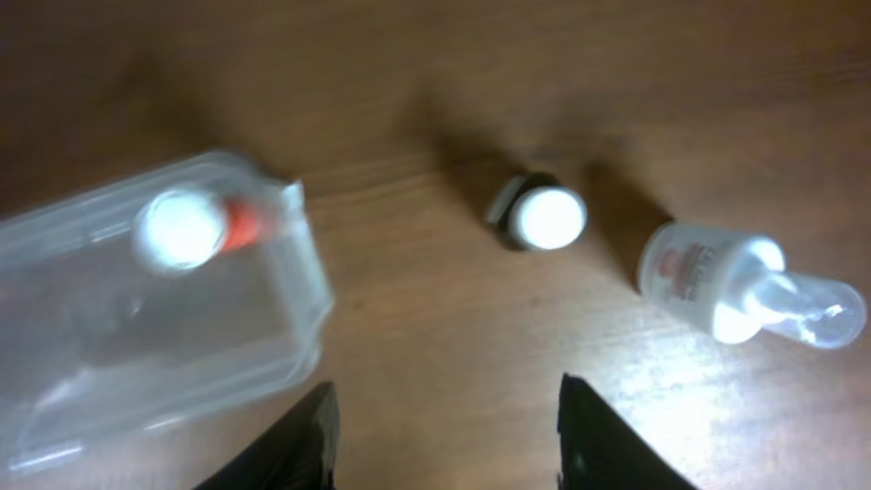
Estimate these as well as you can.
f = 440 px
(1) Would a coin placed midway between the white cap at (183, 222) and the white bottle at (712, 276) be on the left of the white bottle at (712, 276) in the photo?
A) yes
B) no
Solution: A
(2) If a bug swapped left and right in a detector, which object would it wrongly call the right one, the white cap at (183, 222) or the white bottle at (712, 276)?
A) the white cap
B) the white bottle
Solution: A
